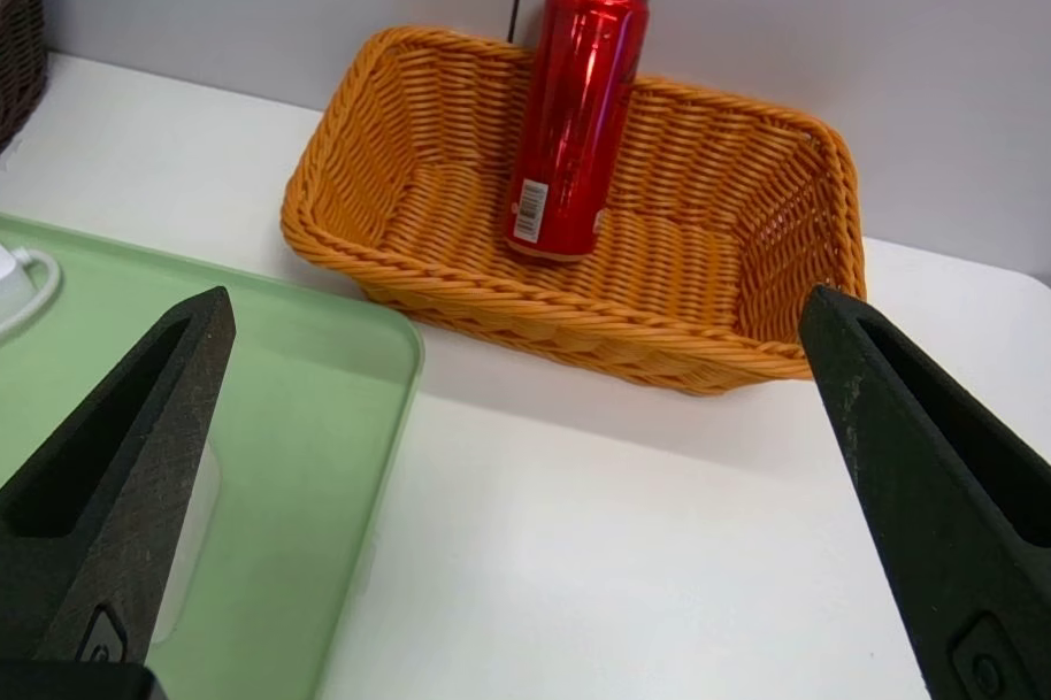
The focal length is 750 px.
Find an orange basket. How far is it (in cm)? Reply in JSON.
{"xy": [742, 210], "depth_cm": 48.2}
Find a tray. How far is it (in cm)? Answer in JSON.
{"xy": [283, 408], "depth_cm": 40.7}
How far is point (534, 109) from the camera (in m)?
0.419
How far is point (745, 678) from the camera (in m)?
0.348
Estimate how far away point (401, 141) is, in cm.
48.9
